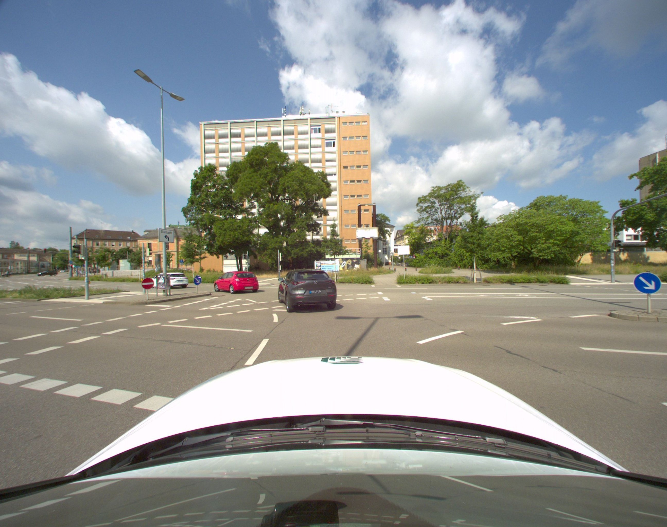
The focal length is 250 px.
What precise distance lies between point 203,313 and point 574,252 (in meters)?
39.0

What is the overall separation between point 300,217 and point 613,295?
105 feet

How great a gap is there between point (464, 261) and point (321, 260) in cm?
2324

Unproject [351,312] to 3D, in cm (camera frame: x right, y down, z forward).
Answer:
(46, 168, 850)

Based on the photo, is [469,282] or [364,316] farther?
[469,282]

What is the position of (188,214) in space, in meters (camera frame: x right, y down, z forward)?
(-21.75, -6.77, 36.28)

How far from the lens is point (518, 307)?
8.75 metres

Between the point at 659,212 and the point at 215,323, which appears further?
the point at 659,212

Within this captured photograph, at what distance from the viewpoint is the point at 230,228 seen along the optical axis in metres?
31.6

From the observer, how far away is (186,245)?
95.5ft

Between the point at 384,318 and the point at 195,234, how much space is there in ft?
126

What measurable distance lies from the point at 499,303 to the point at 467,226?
1243cm

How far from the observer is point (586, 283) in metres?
18.1

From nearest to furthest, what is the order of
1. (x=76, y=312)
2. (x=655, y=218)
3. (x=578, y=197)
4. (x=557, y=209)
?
(x=76, y=312) → (x=557, y=209) → (x=578, y=197) → (x=655, y=218)

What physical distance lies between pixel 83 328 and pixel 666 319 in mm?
15413

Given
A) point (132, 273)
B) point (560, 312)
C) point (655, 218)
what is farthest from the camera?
point (132, 273)

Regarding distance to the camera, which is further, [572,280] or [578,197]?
[578,197]

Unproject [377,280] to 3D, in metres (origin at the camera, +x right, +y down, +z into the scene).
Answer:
(3.94, 1.83, 24.96)

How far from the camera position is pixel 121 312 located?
9733 mm

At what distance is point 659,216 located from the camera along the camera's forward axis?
1043 inches

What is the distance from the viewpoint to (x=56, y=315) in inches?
372

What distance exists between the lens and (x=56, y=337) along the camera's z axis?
19.6 ft

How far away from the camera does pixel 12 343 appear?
18.3ft
